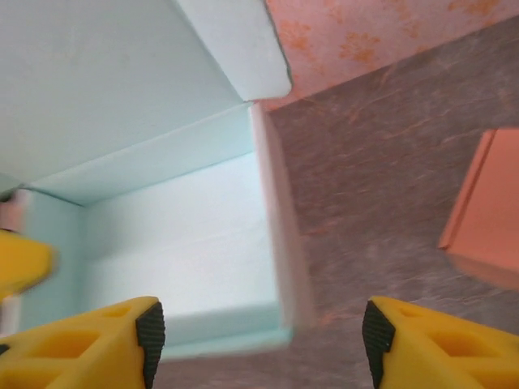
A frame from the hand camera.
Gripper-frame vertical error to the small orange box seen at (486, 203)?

down by 27 mm

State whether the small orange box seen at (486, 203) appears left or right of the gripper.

right

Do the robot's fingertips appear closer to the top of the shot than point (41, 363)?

yes

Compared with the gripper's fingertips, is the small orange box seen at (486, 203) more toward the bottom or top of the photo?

top

